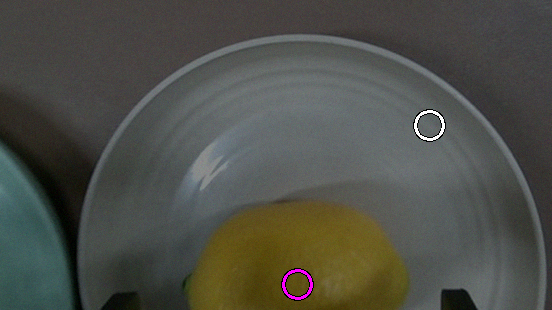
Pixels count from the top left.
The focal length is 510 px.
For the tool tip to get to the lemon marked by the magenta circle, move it 1 mm to the right, 1 mm up and 8 mm forward.
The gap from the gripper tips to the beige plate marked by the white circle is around 90 mm.
